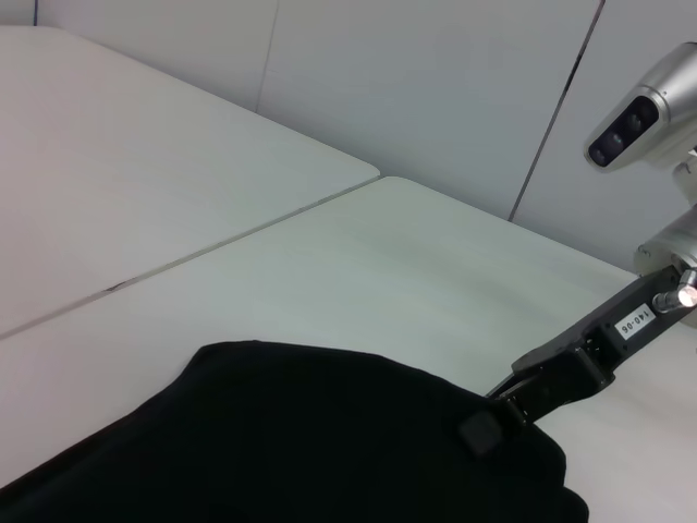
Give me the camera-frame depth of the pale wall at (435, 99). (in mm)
about 807 millimetres
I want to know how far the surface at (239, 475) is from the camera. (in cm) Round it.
about 31 centimetres
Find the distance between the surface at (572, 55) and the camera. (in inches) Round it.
about 29 inches
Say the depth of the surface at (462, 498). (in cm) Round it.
about 33 centimetres
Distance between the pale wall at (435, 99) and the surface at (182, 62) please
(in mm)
about 370 millimetres
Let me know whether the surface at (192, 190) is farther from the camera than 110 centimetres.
no
